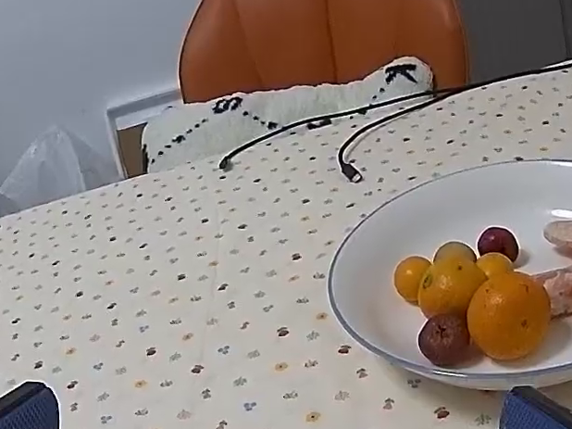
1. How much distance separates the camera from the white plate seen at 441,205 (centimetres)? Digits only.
43.5
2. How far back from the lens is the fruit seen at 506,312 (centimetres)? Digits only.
31.1
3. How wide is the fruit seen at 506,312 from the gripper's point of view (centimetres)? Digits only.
4.2
